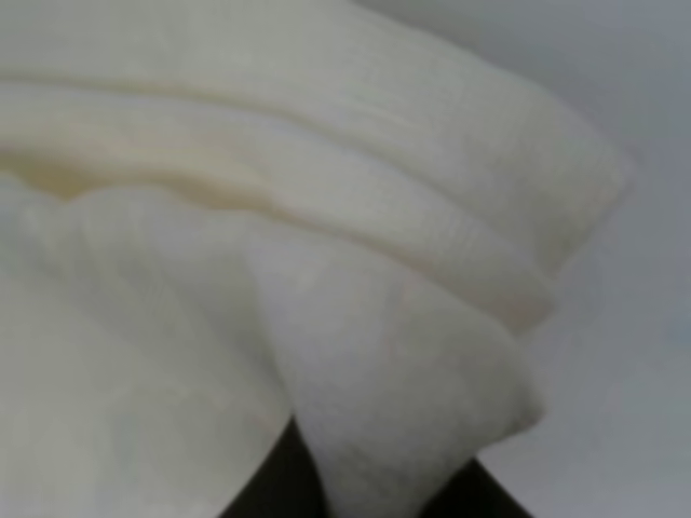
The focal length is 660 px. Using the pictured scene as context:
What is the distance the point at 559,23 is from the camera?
0.548ft

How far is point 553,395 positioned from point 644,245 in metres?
0.049

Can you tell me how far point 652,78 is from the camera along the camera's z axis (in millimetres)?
168

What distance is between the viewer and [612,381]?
0.187 meters

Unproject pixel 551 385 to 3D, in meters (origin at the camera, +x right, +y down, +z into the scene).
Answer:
(0.058, 0.036, 0.189)

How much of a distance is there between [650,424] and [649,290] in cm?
3.9

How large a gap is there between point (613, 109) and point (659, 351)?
0.223 ft

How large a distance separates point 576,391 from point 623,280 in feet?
0.112

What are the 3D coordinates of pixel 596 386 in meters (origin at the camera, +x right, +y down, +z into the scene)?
(0.070, 0.036, 0.188)

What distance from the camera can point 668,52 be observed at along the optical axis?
16.7 centimetres

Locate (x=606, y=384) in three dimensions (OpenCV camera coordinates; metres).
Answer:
(0.073, 0.035, 0.187)

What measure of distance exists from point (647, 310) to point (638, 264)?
0.013 m

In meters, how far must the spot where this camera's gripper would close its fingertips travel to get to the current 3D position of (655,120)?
0.113

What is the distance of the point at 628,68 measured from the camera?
0.552 feet

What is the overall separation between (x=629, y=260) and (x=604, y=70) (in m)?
0.051

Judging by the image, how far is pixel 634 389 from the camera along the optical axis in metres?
0.187

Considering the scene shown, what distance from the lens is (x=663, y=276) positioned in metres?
0.181

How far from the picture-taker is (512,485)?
19.4cm

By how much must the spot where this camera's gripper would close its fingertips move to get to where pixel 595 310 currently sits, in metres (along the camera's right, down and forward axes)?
(0.066, -0.016, 0.064)

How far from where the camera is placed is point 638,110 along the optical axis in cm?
17.1
